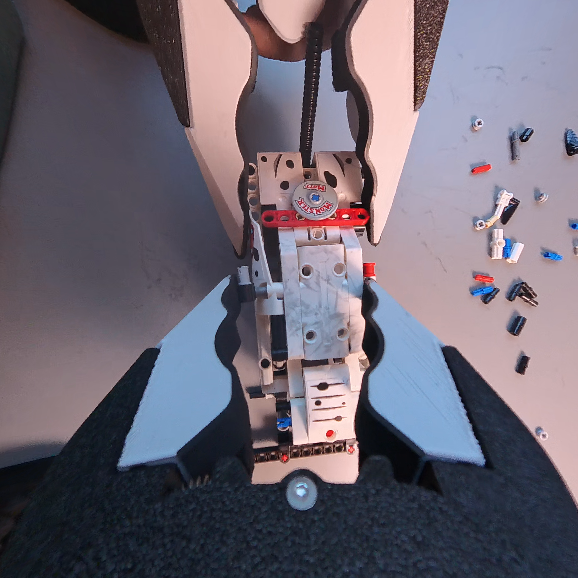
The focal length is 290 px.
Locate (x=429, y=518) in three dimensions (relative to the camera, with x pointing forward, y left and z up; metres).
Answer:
(0.044, -0.024, -0.039)

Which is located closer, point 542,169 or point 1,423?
point 1,423

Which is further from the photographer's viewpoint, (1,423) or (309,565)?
(1,423)

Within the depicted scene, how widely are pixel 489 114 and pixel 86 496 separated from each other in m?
0.341

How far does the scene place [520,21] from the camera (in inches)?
9.98

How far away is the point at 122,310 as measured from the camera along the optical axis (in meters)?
0.217

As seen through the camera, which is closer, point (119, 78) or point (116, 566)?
point (116, 566)

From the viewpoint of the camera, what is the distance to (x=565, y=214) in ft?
0.791

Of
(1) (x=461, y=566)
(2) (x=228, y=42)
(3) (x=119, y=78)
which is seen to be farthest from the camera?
(3) (x=119, y=78)

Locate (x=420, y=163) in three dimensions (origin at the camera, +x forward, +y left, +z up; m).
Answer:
(0.239, -0.110, 0.103)

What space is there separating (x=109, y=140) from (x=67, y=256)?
0.296ft

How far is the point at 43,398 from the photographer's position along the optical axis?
0.685 feet

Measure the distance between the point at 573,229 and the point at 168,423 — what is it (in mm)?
338

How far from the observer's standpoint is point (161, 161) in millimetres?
228

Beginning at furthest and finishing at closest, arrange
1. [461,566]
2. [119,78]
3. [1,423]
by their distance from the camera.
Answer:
[119,78] > [1,423] > [461,566]

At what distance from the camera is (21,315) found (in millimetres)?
214

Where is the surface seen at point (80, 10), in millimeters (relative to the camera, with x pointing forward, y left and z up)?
(232, 150, 199)

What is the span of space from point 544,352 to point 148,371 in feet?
0.983

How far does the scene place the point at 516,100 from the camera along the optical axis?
248 millimetres

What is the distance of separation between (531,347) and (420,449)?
0.248 metres

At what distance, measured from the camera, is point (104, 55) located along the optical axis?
0.763 feet

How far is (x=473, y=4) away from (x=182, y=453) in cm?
38.1

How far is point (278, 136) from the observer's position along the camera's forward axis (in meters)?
0.235
